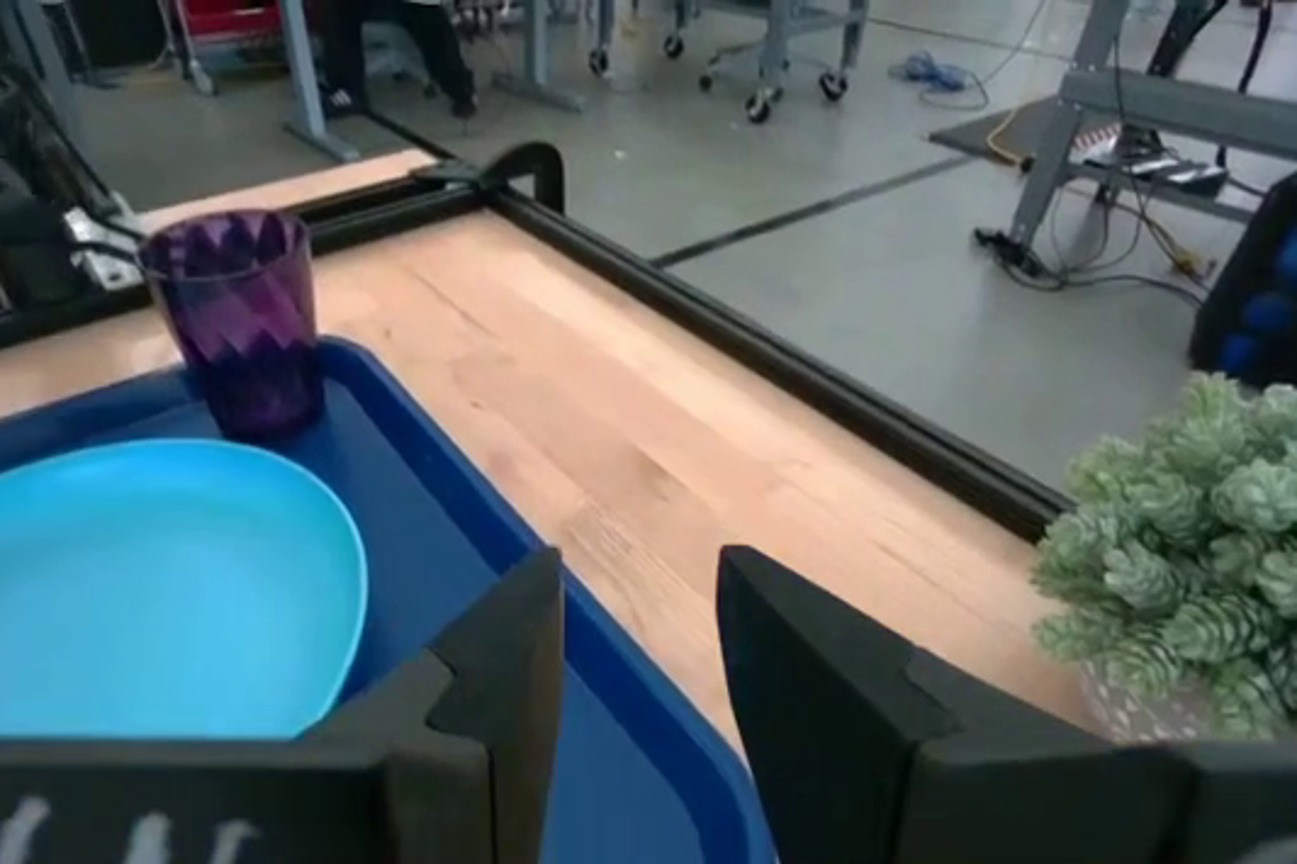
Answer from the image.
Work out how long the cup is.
13.1 centimetres.
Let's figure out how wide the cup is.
7.0 centimetres.
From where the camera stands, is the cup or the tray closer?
The tray.
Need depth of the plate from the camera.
36.8 centimetres.
